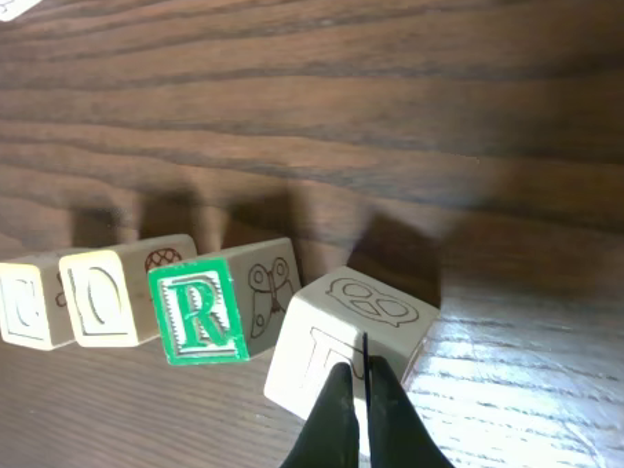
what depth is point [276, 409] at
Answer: About 0.152 m.
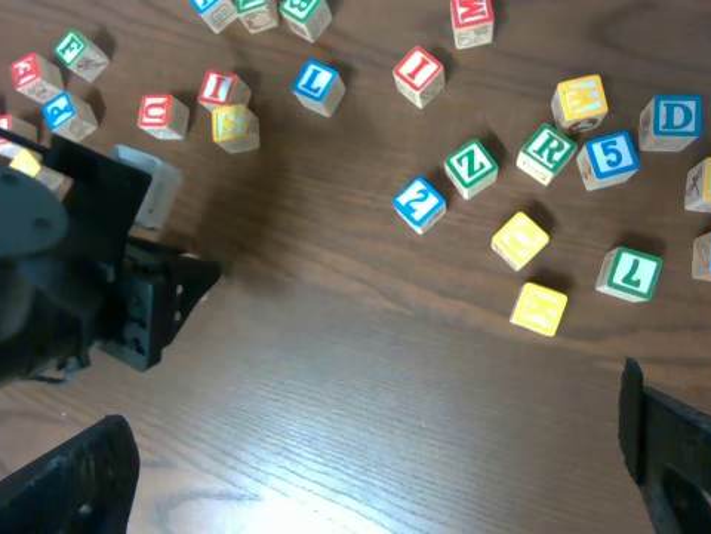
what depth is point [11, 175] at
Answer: About 0.217 m.
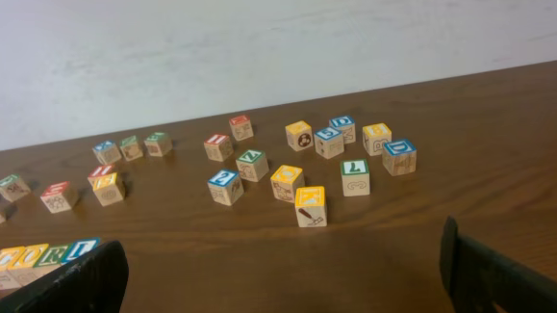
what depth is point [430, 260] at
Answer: About 0.273 m.
